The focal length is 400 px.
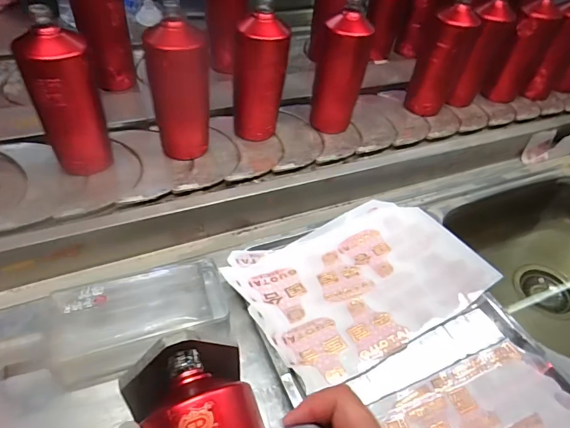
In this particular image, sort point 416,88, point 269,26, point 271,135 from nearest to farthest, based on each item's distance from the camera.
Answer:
1. point 269,26
2. point 271,135
3. point 416,88

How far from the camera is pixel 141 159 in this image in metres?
0.616

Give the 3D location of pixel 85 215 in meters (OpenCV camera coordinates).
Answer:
(-0.262, 0.002, 0.525)

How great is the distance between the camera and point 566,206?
2.737 feet

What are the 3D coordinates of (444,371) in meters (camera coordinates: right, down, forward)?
(0.174, 0.172, 0.433)

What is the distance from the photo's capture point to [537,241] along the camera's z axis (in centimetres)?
71.0

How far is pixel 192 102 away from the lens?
1.896ft

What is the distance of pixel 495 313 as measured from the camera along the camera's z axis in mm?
482

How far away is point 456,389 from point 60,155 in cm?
57.5

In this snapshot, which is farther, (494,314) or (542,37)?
(542,37)

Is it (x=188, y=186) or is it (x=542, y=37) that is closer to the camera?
(x=188, y=186)

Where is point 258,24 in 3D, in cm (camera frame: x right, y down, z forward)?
(-3.8, -26.5, 56.1)

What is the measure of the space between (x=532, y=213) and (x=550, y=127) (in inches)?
6.72

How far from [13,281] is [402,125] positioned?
660 mm

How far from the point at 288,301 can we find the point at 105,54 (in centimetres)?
54.1

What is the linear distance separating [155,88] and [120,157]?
12.7 centimetres

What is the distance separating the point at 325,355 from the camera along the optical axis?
0.432 m

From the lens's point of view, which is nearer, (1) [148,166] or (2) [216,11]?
(1) [148,166]

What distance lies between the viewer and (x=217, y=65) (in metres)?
0.806

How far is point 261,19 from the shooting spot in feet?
1.835

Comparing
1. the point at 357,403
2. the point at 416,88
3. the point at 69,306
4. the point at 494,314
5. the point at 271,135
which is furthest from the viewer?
the point at 416,88

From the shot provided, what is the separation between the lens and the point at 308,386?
401 millimetres

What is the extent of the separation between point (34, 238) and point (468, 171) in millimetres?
720
